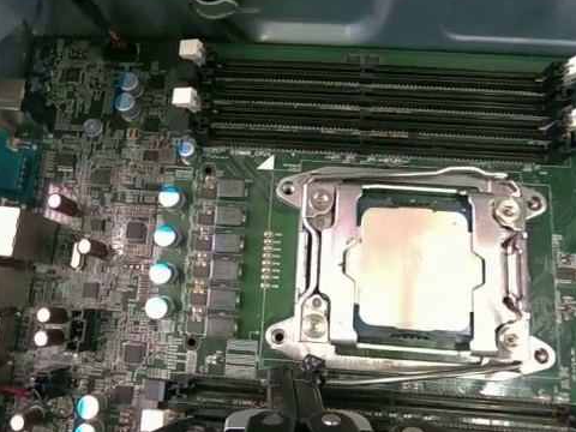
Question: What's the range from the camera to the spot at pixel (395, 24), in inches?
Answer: ~7.4 in

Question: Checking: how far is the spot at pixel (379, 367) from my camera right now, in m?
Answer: ~0.175 m

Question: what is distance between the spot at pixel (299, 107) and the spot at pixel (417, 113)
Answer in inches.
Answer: ~1.9 in

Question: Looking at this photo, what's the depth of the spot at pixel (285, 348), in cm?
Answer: ~17.6 cm

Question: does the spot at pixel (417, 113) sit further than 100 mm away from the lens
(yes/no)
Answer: Yes

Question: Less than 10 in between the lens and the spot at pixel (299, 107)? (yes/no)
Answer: Yes

